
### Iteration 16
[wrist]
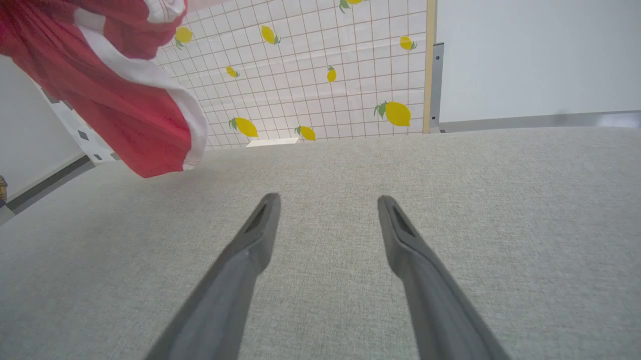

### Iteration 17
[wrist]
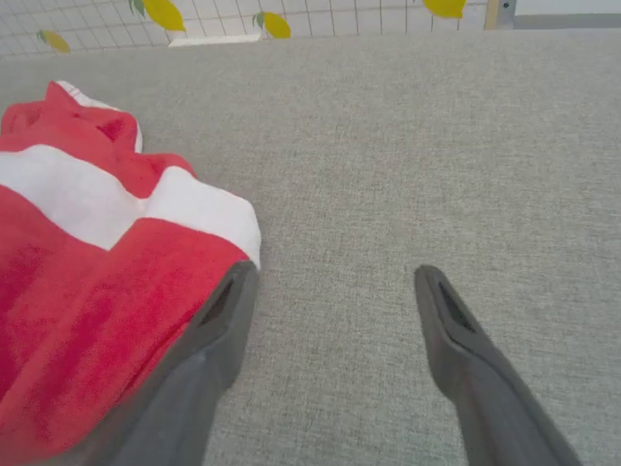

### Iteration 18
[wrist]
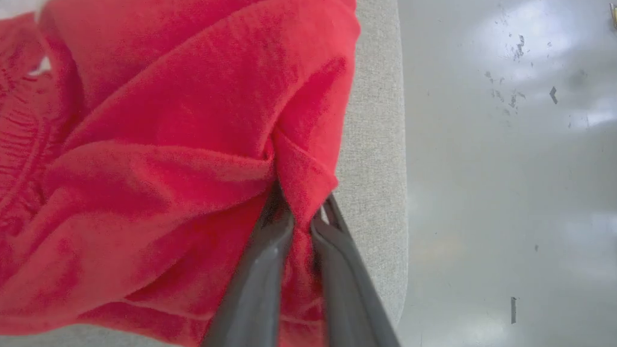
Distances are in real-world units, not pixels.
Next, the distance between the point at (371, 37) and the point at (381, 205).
Approximately 12.3cm
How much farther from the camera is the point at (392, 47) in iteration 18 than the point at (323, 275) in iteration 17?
4.6cm
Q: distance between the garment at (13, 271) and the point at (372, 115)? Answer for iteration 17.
Approximately 20.2cm
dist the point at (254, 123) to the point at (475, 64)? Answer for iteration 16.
Approximately 81.6cm
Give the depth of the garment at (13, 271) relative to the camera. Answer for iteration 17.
Approximately 13.7cm
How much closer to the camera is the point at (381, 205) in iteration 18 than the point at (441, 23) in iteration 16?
56.6cm
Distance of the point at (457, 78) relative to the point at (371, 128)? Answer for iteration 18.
Approximately 68.7cm
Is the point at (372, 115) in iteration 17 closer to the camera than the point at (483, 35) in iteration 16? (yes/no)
Yes
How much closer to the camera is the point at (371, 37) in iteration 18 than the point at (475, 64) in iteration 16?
61.1cm
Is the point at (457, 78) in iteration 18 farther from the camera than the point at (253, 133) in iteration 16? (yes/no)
No
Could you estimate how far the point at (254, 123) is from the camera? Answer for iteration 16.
Approximately 97.5cm
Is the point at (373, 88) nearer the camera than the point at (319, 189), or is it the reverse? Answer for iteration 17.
The point at (319, 189)
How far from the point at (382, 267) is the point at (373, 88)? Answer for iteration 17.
Approximately 14.8cm
